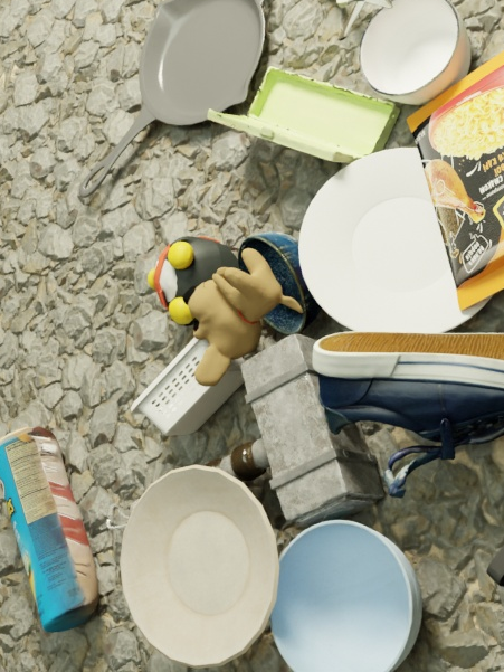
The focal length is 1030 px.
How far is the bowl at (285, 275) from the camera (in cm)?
107.9
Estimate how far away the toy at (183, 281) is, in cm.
114.4
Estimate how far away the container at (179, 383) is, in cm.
111.6
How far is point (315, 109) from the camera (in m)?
1.097
